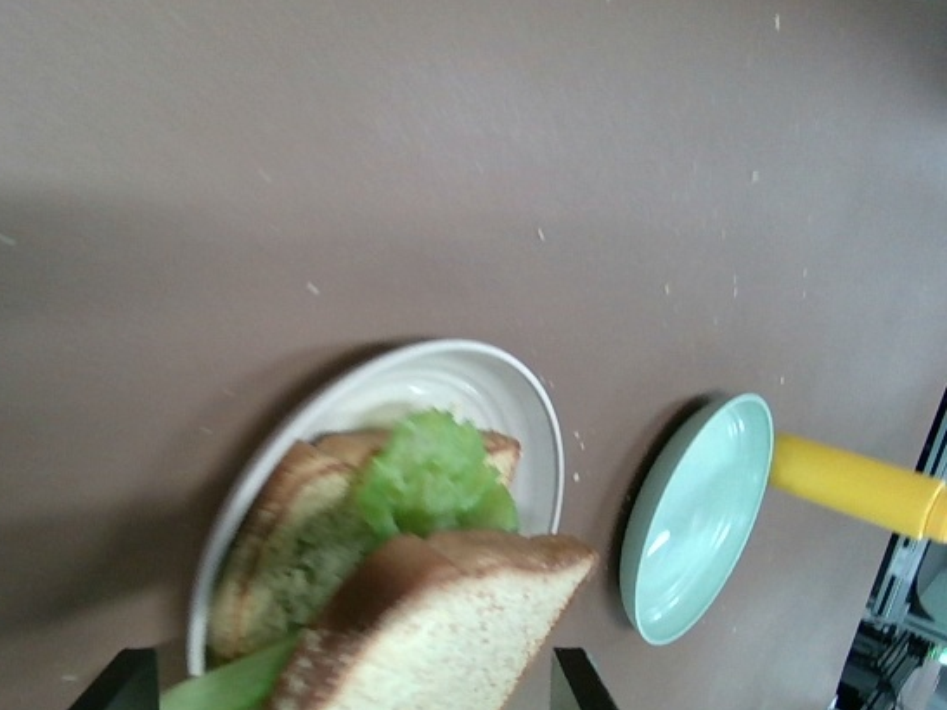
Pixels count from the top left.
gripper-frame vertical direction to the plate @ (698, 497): Down.
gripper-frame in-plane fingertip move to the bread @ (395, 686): 1 cm to the right / 4 cm down.
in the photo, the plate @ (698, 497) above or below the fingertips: Above.
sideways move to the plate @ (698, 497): 25 cm to the right.
